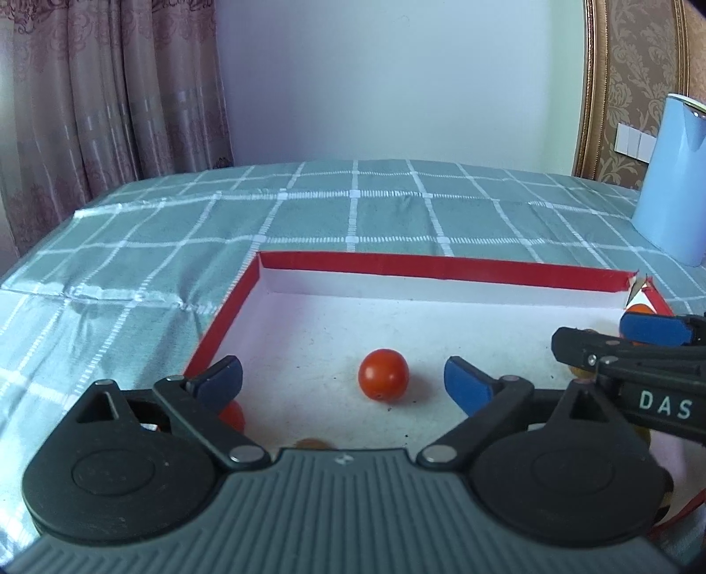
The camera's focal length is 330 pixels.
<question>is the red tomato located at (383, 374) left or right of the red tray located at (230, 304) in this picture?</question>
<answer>Right.</answer>
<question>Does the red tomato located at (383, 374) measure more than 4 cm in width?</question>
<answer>Nope.</answer>
